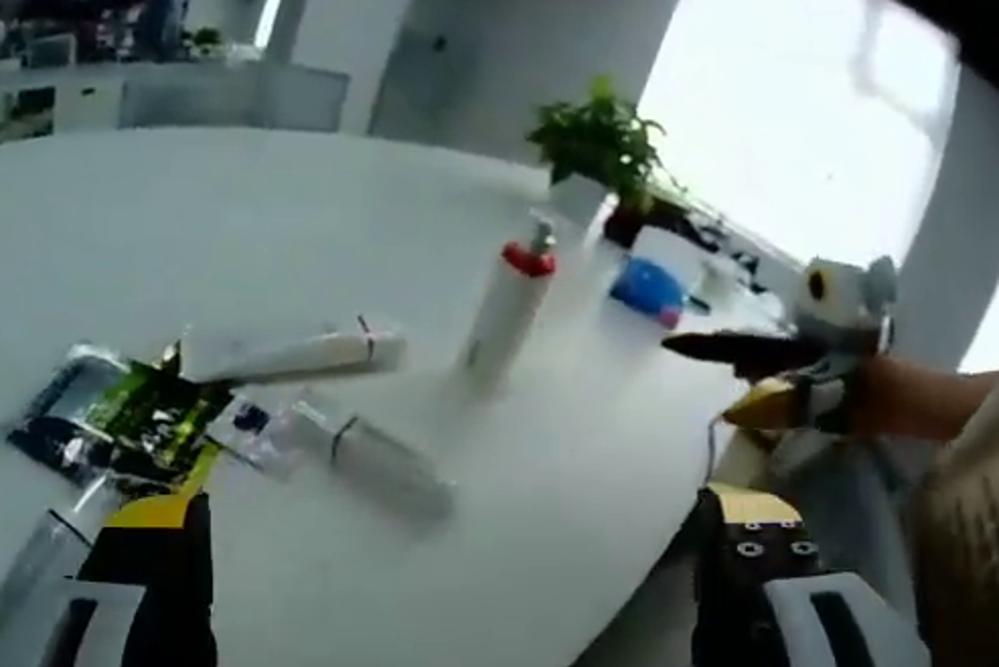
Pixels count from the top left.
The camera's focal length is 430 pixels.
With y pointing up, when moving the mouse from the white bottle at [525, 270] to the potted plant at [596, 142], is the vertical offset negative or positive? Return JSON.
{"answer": "positive"}
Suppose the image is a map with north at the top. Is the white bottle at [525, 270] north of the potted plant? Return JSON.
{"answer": "no"}
